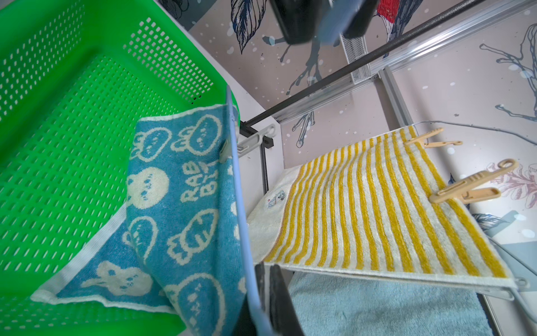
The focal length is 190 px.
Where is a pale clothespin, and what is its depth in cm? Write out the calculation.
Location: (459, 190)
Endpoints: (471, 175), (482, 200)
Size in pixels = sqrt((482 - 471)**2 + (200 - 175)**2) = 27 px
True size ~ 3.0 cm
Distance from the camera = focal length * true size / size in pixels = 190 * 3.0 / 27 = 21.1 cm
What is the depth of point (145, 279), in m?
0.218
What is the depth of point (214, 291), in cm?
15.2
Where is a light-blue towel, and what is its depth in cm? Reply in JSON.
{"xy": [159, 260], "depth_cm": 18.4}
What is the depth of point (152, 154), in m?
0.242
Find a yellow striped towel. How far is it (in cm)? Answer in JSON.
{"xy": [347, 217], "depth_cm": 27.9}
